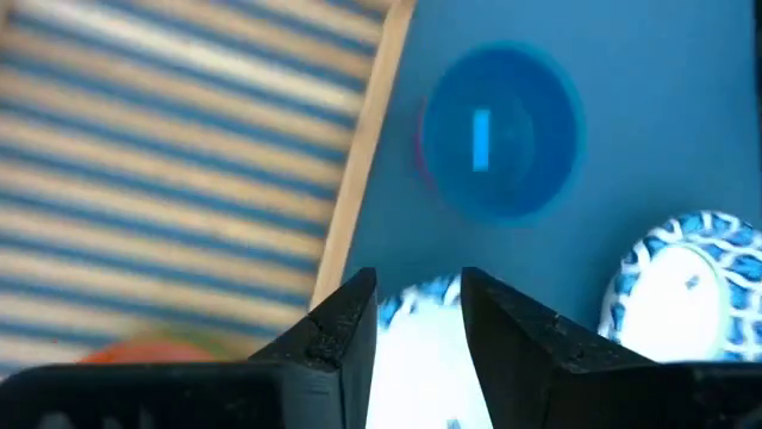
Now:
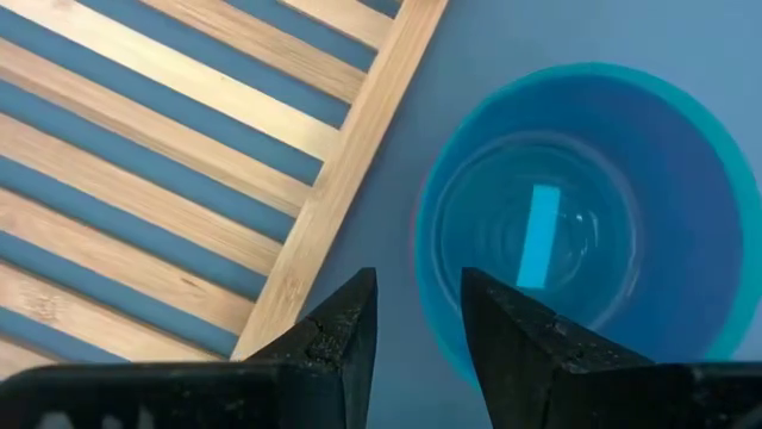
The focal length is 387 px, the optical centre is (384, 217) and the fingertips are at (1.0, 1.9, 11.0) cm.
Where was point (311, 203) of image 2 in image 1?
[356, 143]
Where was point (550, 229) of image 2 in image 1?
[486, 136]
